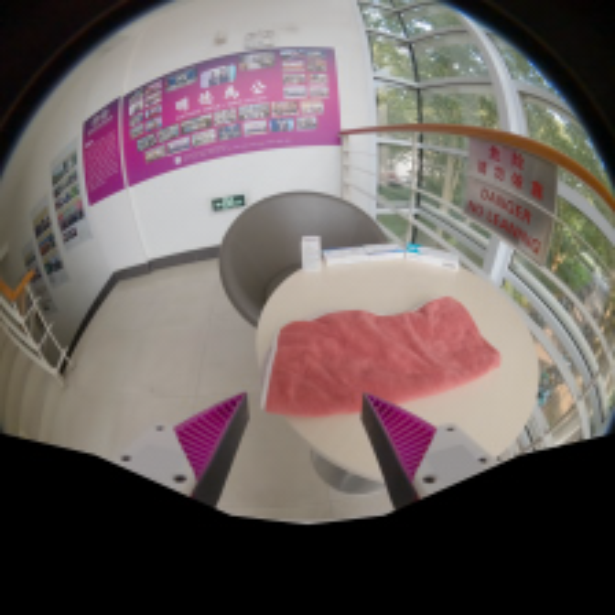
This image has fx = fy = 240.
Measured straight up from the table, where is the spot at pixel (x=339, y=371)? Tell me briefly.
Its height is 2 centimetres.
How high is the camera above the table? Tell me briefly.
It's 29 centimetres up.
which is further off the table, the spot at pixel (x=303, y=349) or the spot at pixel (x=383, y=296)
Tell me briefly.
The spot at pixel (x=303, y=349) is higher.
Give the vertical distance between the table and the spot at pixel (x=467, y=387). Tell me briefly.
It's 0 centimetres up.
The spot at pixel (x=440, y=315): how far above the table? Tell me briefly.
Its height is 3 centimetres.
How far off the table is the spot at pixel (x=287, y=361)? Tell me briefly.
Its height is 2 centimetres.
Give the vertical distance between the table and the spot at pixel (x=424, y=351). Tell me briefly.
It's 2 centimetres up.
